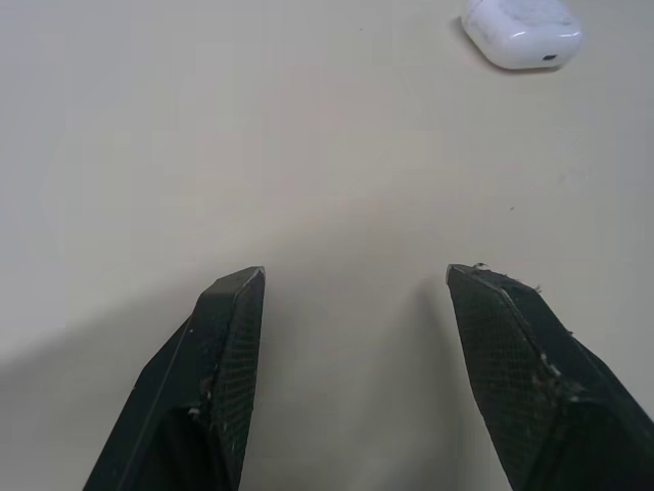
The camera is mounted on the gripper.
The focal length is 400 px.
<question>Between the surface at (376,462) and the surface at (517,345), which is further from where the shot was taken?</question>
<answer>surface at (376,462)</answer>
<question>Depth reading at the surface at (404,280) in inches? Just the number.</question>
<answer>4.6</answer>
<question>quick q: the surface at (451,310) under 3 inches from the cam?</question>
<answer>no</answer>
<question>How far do you reckon the surface at (401,375) is from the surface at (451,310) in inches? Just the number.</question>
<answer>0.9</answer>
